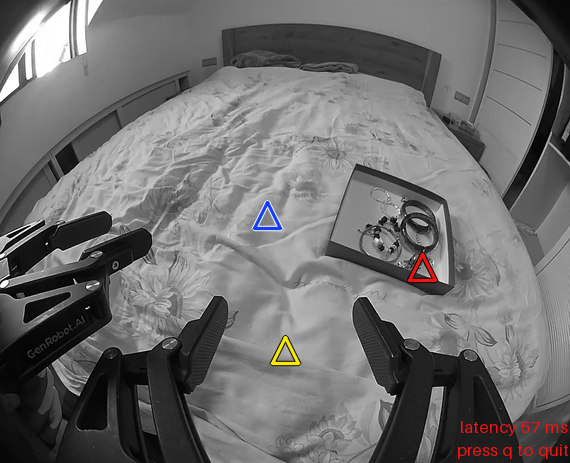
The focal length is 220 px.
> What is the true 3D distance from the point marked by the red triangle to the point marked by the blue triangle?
approx 26.8 centimetres
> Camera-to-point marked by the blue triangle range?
About 36.2 centimetres from the camera.
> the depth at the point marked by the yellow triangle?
Roughly 22.4 centimetres from the viewpoint.
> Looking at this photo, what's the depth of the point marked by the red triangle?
It's 30.4 centimetres away.
